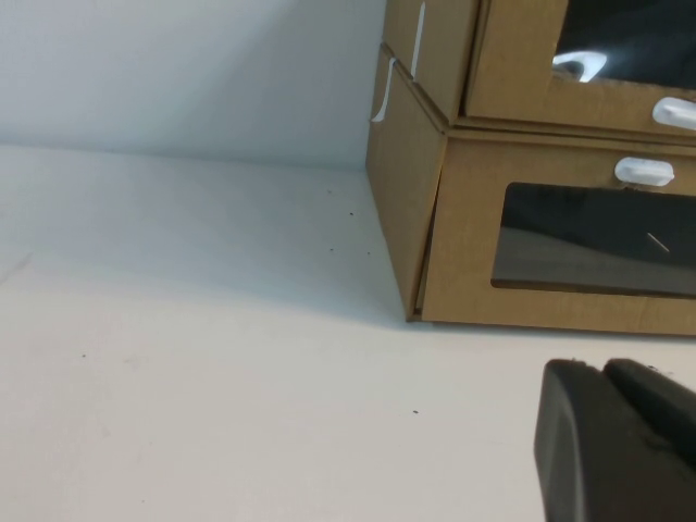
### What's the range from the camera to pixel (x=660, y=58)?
Approx. 39.6 centimeters

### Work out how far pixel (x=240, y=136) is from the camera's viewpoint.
Approx. 73.0 centimeters

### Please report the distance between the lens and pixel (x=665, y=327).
Approx. 47.4 centimeters

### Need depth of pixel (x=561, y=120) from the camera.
Approx. 39.9 centimeters

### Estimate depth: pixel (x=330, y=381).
Approx. 40.1 centimeters

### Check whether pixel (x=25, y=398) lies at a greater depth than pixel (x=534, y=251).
No

